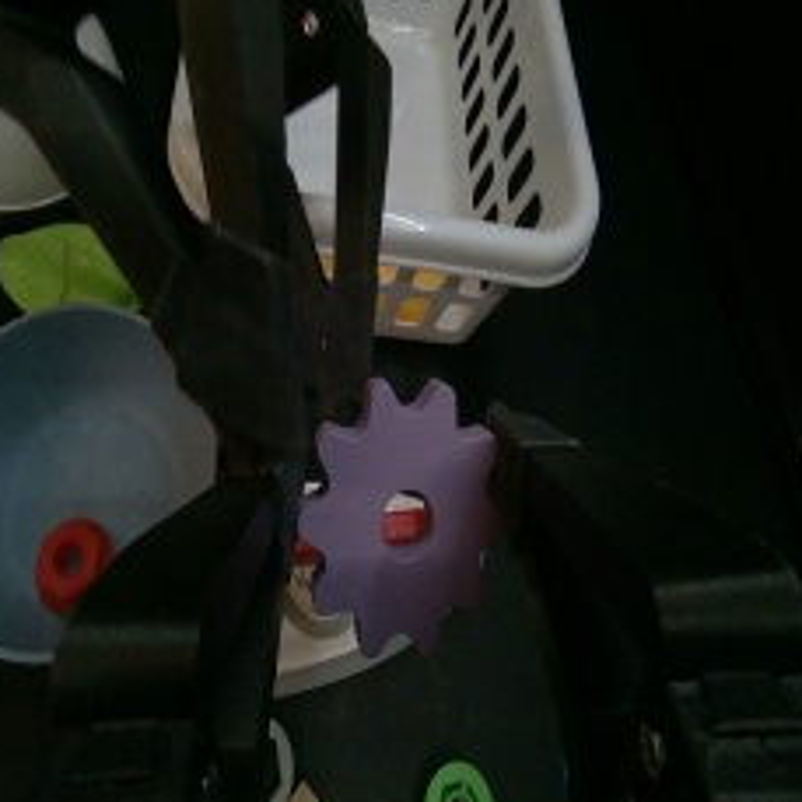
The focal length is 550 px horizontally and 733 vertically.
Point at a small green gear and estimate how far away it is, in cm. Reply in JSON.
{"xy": [450, 793], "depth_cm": 25.0}
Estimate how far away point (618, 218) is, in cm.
43.5
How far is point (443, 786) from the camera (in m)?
0.25
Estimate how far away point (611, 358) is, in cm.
37.8
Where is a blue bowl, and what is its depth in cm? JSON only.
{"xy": [61, 457], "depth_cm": 27.0}
